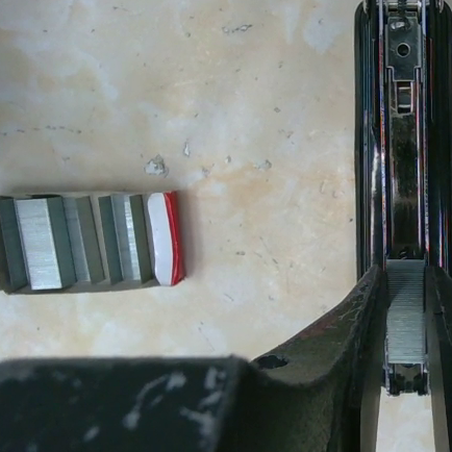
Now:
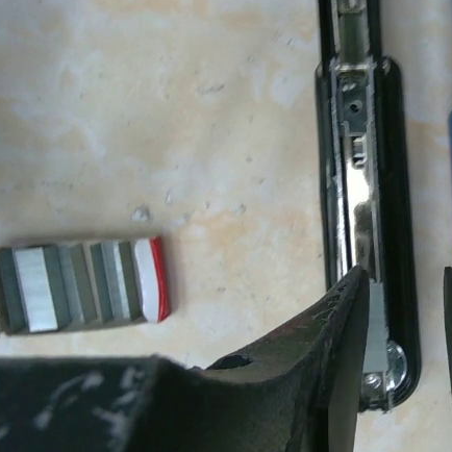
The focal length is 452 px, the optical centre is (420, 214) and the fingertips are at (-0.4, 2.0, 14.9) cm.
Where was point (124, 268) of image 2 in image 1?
[136, 225]
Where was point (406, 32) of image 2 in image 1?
out of view
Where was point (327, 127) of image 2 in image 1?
[368, 72]
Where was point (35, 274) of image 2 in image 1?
[38, 227]
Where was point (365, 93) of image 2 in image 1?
[416, 33]
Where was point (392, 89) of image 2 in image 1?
[442, 33]
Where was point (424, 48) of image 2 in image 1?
out of view
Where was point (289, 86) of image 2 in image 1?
[324, 29]
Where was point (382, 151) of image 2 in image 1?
[431, 101]
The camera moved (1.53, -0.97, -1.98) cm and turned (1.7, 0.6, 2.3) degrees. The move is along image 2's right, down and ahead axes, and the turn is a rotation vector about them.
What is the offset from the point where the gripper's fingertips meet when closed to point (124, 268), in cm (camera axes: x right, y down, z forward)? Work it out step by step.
In image 1: (136, 225)
Lens distortion: small
With the camera's turn undone = (136, 225) rotated by (-1.7, -0.6, -2.3) degrees = (130, 250)
Disparity in y = 250 - 268 = -18 px
Pixels from centre = 250 - 214 = 36 px
Depth = (focal length · move down - pixels from centre · move ahead) / disparity = (452 · (-0.97) - 36 · (-1.98)) / (-18) = (-438.44 - (-71.28)) / (-18) = -367.16 / (-18) = 20.4 cm
Right of the camera ≈ -13.5 cm
Down from the camera ≈ 2.5 cm
Offset = (right, down, depth) - fingertips = (-13.5, 2.5, 20.4) - (-0.4, 2.0, 14.9) = (-13.1, 0.5, 5.5) cm
Between the fingers? no
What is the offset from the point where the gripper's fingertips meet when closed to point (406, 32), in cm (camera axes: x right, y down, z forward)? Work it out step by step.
In image 1: out of view, so can't triangulate
Estimated depth ≈ 19.6 cm
Right of the camera = (x - centre x) · depth / focal length = (406 - 420) · 19.6 / 452 = -0.6 cm
Down from the camera = (y - centre y) · depth / focal length = (32 - 214) · 19.6 / 452 = -7.9 cm
Offset = (right, down, depth) - fingertips = (-0.6, -7.9, 19.6) - (-0.4, 2.0, 14.9) = (-0.2, -9.9, 4.7) cm
Between the fingers? no
